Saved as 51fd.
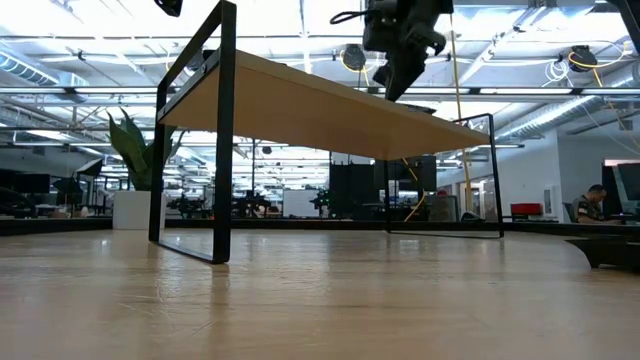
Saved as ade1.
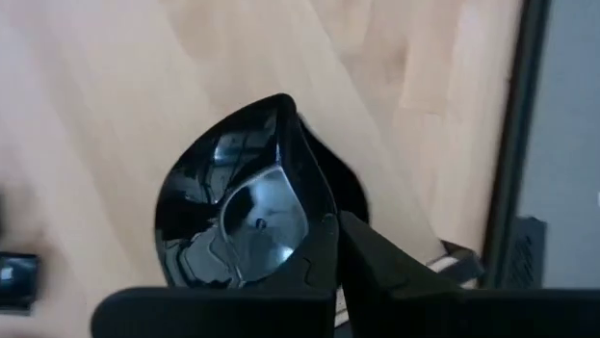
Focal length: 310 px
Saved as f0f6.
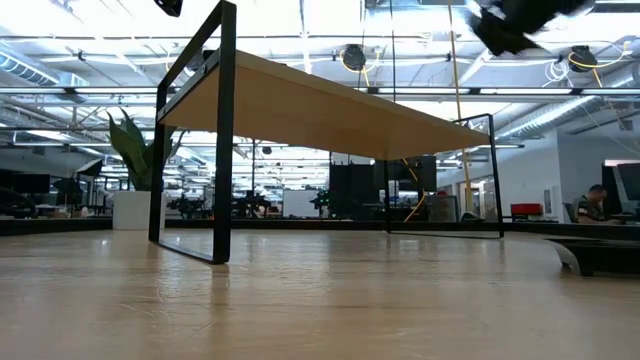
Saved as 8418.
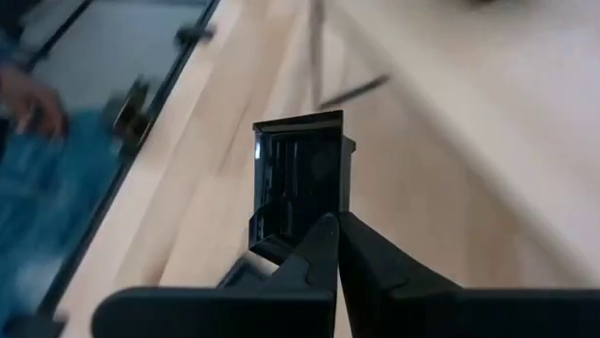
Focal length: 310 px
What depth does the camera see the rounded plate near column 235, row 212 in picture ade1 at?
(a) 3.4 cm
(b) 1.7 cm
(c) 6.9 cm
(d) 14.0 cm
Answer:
d
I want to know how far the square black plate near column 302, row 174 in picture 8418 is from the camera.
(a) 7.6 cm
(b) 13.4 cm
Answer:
b
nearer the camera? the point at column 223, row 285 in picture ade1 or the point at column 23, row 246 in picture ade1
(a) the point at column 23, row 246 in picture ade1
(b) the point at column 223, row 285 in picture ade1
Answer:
b
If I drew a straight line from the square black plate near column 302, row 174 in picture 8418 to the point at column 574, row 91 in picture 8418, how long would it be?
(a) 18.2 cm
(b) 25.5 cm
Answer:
a
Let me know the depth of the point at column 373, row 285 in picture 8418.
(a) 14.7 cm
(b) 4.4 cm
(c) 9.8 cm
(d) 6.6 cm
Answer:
d
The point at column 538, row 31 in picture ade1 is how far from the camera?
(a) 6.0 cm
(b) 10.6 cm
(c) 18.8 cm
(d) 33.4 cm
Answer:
d
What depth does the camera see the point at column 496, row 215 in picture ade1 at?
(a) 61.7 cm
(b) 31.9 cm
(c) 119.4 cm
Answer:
b
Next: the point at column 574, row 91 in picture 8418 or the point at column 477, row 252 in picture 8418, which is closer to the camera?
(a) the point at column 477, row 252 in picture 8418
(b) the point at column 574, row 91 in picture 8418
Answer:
b
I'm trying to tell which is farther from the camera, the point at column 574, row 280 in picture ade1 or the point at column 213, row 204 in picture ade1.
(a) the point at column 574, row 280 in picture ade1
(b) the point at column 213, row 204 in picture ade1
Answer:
a
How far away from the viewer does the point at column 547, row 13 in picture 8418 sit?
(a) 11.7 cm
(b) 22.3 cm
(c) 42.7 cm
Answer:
b
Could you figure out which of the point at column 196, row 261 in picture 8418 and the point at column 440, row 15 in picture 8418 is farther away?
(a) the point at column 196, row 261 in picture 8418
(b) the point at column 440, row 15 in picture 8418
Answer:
a
